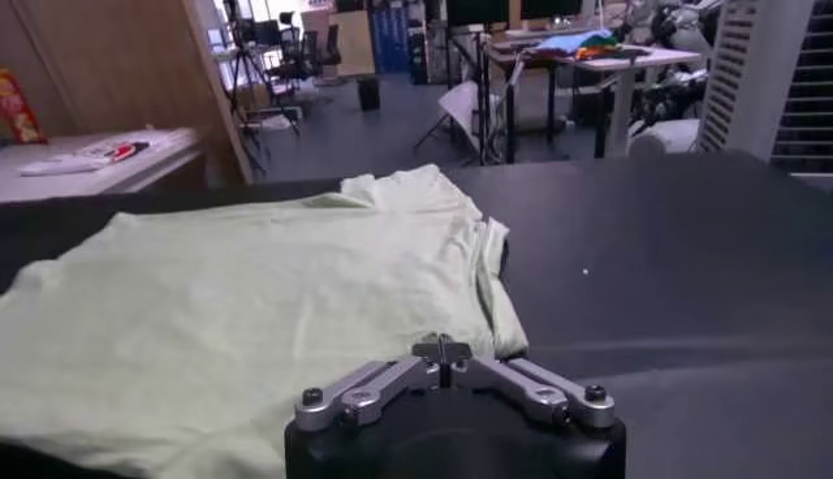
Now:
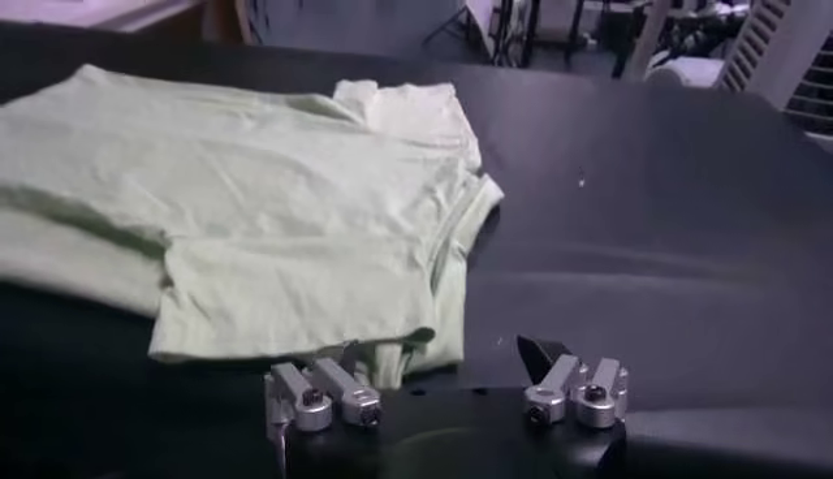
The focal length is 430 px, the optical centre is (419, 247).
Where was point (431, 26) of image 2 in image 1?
[418, 134]
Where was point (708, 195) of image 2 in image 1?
[722, 260]
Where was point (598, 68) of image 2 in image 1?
[580, 144]
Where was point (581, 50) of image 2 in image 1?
[561, 131]
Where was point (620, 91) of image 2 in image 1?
[603, 170]
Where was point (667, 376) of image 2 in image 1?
out of view
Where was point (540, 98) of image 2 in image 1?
[528, 188]
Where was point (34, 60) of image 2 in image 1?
[46, 233]
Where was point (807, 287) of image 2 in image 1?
out of view
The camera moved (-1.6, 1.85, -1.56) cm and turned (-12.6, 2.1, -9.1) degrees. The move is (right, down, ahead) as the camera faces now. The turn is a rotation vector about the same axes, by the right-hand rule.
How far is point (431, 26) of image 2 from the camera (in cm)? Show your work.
Same point in image 1: (418, 134)
Lens distortion: small
Without the rotation = (418, 134) rotated by (12.6, -2.1, 9.1) degrees = (429, 25)
Shift in x = 429 - 431 = -2 px, too small to triangulate
Depth by eye: about 368.3 cm
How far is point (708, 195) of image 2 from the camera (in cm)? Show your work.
Same point in image 1: (722, 260)
Lens distortion: small
Without the rotation = (722, 260) rotated by (12.6, -2.1, 9.1) degrees = (702, 212)
Shift in y = 212 - 195 = 17 px
Pixels from centre = 212 - 247 = -35 px
Depth = (focal length * move down - pixels from centre * move ahead) / shift = (430 * 1.85 - (-35) * (-1.56)) / 17 = (795.5 - 54.6) / 17 = 740.9 / 17 = 43.6 cm
